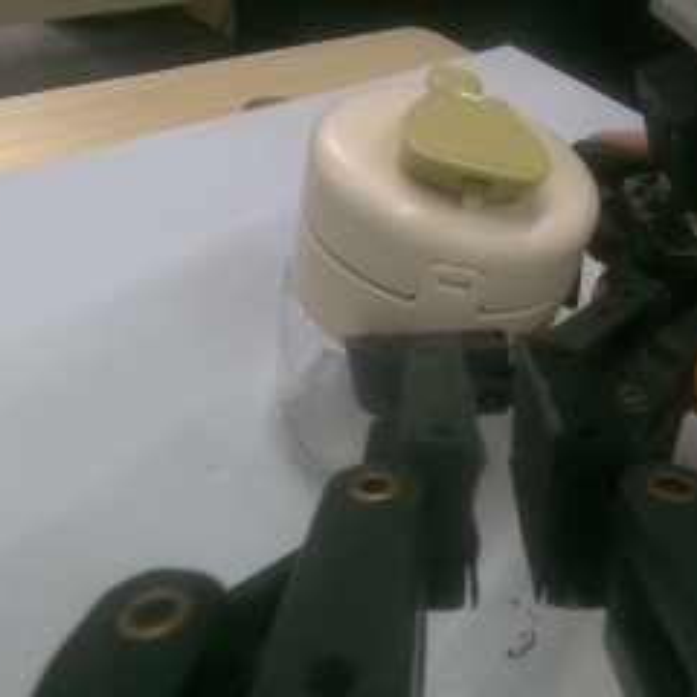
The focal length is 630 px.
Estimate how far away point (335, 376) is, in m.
0.18
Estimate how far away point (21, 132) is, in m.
0.36
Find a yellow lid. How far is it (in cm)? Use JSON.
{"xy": [471, 149], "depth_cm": 13.9}
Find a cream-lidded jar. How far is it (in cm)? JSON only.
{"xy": [451, 198], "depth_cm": 14.3}
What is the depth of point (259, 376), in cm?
24.5
